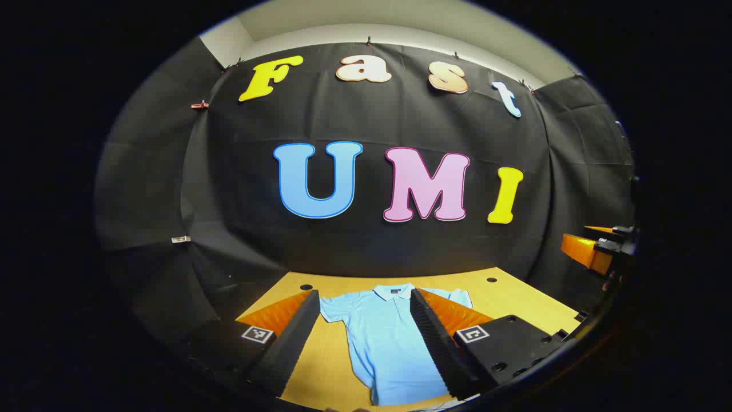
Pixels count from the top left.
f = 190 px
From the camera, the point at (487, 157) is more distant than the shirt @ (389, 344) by 0.292 m.
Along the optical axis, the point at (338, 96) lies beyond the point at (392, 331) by 0.183 m.
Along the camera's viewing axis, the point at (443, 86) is 0.586 m out.
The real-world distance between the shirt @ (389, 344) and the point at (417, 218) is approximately 0.521 m.
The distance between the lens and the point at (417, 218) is 0.701 m.
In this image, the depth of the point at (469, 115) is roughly 0.601 m.
